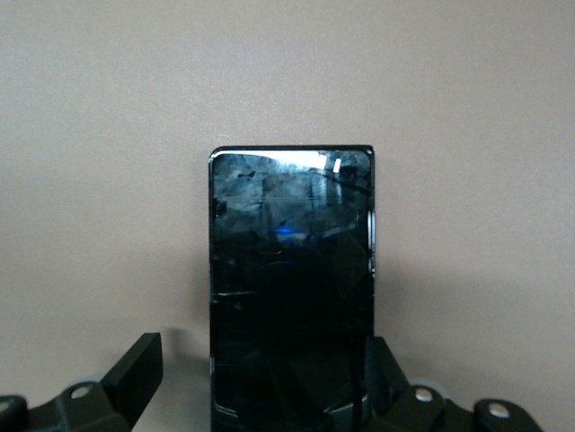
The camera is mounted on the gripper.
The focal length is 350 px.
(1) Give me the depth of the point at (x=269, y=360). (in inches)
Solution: It's about 6.0 inches away.
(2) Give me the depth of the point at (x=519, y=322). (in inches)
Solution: It's about 6.3 inches away.
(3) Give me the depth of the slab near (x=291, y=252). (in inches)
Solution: It's about 5.9 inches away.
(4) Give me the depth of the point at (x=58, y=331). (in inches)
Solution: It's about 6.5 inches away.
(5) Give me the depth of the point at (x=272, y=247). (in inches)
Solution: It's about 5.9 inches away.
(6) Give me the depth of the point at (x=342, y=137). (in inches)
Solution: It's about 6.3 inches away.
